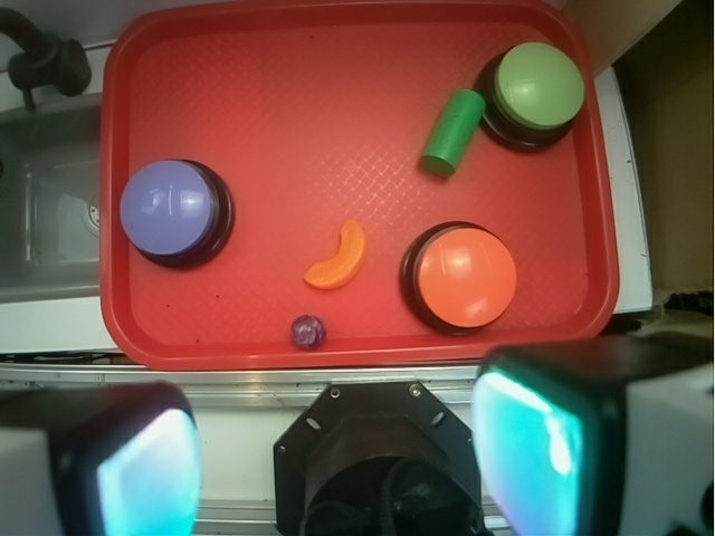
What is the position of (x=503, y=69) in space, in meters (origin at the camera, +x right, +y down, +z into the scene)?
(0.125, -0.156, 0.272)

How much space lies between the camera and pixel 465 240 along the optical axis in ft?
0.866

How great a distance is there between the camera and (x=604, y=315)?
282mm

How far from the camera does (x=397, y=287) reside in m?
0.294

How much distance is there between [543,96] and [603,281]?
15.4cm

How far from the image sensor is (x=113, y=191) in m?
0.288

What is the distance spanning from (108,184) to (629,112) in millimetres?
461

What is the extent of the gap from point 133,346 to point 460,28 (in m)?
0.384

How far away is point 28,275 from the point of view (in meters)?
0.292

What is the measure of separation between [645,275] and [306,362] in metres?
0.299

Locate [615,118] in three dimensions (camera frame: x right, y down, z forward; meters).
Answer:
(0.249, -0.140, 0.311)

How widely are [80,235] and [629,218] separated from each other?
0.469m

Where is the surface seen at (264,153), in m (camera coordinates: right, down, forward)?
(-0.062, -0.099, 0.302)

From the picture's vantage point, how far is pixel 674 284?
0.288m

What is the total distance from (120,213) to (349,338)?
21.0 centimetres

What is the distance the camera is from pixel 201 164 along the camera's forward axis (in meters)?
0.295

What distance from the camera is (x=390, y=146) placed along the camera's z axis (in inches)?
11.93

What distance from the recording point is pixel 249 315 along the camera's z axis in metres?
0.291
